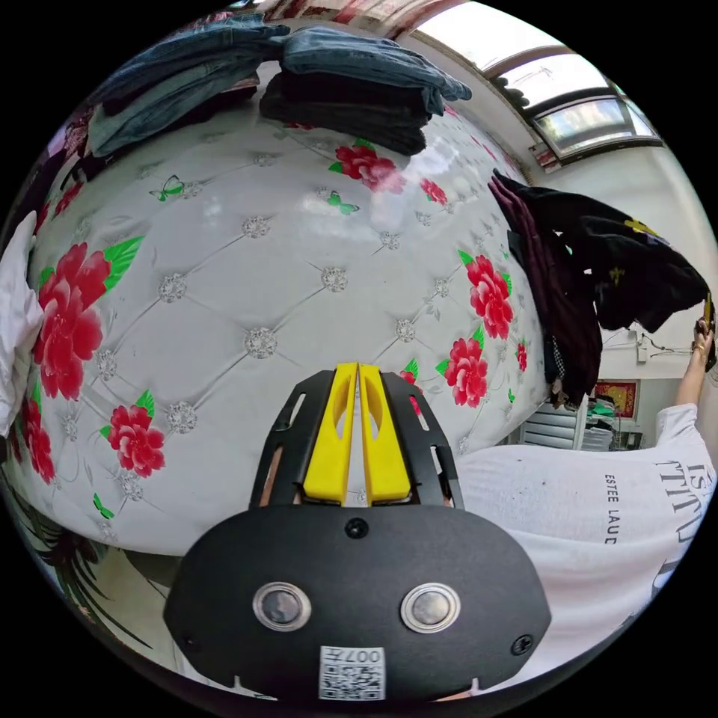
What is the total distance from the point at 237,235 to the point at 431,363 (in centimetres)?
37.7

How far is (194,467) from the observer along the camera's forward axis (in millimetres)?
197

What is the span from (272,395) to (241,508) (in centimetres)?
16.5

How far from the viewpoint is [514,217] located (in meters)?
0.61

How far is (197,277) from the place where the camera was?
20.8cm

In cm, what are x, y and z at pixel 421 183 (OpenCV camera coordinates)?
(15.3, -46.6, 40.6)

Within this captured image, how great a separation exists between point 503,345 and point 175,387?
692 mm

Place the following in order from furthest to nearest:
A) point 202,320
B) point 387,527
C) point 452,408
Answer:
1. point 452,408
2. point 202,320
3. point 387,527

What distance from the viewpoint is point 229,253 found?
22.6 centimetres

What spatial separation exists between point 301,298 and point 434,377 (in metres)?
0.26

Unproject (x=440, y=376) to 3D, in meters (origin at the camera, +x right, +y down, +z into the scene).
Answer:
(0.149, 0.020, 0.381)

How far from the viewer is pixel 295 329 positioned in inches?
10.53

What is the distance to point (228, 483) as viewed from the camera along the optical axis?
0.706ft

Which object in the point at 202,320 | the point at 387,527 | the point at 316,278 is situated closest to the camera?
the point at 387,527

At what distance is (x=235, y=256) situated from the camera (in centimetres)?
23.0

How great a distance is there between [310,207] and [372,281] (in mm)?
162

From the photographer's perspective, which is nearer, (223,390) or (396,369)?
(223,390)

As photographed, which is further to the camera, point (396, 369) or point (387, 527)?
point (396, 369)

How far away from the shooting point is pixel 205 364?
21.5 cm

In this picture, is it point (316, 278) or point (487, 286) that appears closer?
point (316, 278)

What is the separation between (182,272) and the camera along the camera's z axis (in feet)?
0.65

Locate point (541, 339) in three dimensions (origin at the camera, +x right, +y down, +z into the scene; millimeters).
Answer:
(742, -110, 676)

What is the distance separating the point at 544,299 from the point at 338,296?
0.86 m
